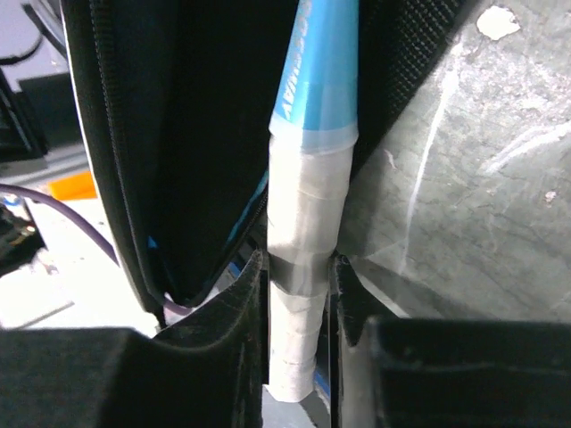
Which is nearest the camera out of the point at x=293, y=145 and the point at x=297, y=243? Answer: Pretty sure it's the point at x=293, y=145.
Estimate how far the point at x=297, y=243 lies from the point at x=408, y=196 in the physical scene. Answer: 3.8 cm or so.
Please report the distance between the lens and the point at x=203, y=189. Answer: Around 15.4 cm.
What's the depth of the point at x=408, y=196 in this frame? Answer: About 11.4 cm.
